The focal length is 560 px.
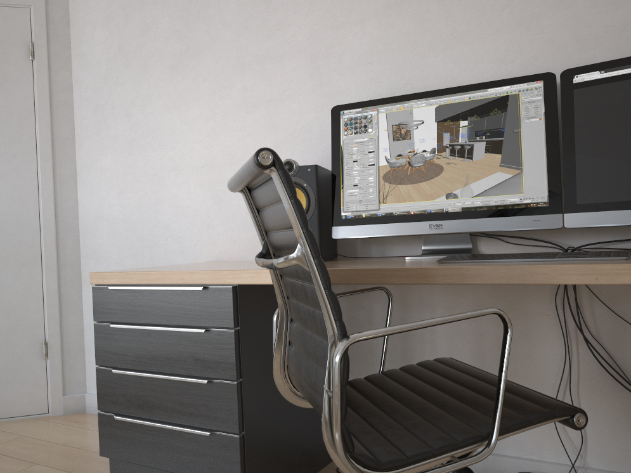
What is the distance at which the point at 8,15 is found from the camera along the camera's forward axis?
2802mm

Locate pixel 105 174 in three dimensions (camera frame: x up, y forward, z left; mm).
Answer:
(308, 2766, 1035)

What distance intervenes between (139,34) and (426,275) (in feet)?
6.50

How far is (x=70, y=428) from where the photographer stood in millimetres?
2613

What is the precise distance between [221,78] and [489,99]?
1.18 metres

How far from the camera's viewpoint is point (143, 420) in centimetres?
181

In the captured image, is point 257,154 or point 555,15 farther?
point 555,15

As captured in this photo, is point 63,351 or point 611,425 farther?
point 63,351

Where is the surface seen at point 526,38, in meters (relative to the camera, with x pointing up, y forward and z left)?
(0.62, 1.77, -0.66)

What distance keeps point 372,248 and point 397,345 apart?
36cm

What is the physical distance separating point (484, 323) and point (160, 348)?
1056 mm

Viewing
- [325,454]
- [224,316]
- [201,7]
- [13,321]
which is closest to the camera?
[224,316]

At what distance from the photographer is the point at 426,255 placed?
6.02 ft

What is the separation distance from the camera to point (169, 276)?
1752 millimetres

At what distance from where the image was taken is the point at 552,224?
1.61m

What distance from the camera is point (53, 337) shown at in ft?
9.26

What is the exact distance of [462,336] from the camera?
1895 mm

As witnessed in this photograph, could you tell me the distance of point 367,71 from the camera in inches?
80.7

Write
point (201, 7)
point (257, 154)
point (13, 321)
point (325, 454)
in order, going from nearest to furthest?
point (257, 154) → point (325, 454) → point (201, 7) → point (13, 321)

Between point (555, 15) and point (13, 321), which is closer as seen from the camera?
point (555, 15)

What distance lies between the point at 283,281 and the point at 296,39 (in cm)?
119

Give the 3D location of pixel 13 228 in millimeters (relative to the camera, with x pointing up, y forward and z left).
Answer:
(39, 2793, 1507)

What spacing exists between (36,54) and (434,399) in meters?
2.63
